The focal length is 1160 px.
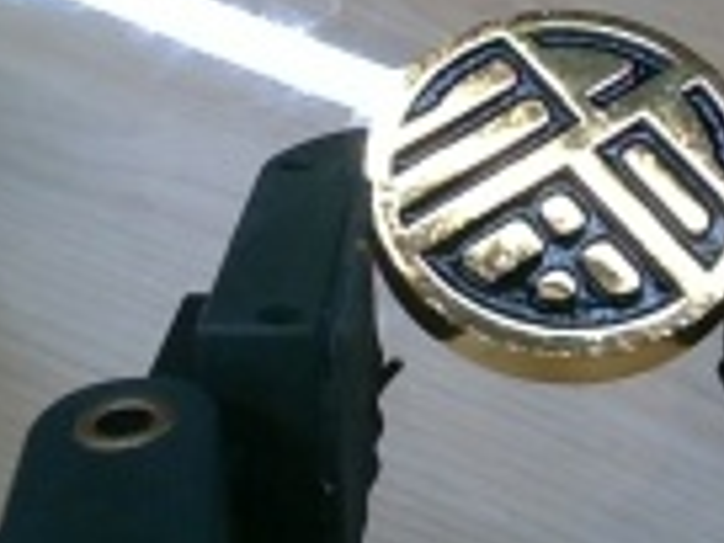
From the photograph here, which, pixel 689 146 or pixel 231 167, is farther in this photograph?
pixel 231 167

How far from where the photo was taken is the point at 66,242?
0.821ft

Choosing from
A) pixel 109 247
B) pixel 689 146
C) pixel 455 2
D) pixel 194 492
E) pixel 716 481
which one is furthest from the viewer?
pixel 455 2

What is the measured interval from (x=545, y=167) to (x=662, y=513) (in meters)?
0.13

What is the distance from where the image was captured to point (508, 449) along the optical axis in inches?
8.58

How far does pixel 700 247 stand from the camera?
0.287 ft

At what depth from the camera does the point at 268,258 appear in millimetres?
82

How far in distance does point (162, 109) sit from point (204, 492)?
0.21 metres

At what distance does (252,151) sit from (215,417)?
19.1 centimetres

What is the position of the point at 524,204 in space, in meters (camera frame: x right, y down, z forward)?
(0.013, -0.005, 0.092)

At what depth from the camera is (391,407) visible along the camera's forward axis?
22.4 cm

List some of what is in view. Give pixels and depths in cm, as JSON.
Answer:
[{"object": "knob", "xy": [566, 194], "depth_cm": 9.2}]

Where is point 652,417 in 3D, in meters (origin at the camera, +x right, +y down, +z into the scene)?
(0.055, 0.027, 0.218)

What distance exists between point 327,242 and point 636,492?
0.475 ft

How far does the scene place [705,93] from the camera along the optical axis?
9.4cm

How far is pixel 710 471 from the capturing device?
0.21 meters

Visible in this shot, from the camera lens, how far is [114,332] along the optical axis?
0.24m

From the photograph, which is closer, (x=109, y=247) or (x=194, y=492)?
(x=194, y=492)
